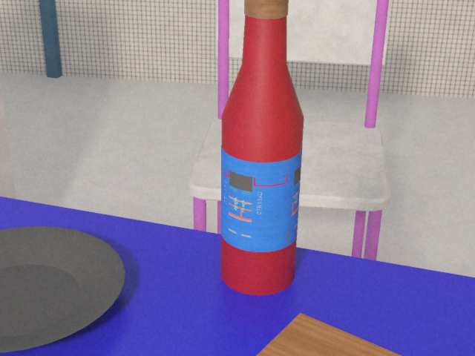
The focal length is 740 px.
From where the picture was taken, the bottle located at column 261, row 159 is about 0.523 meters away.
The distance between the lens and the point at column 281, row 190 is 0.539 meters.
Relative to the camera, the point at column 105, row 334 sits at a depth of 0.533 meters.
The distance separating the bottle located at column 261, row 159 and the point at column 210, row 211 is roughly 1.911 meters.
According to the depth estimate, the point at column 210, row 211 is 2.428 meters from the camera.
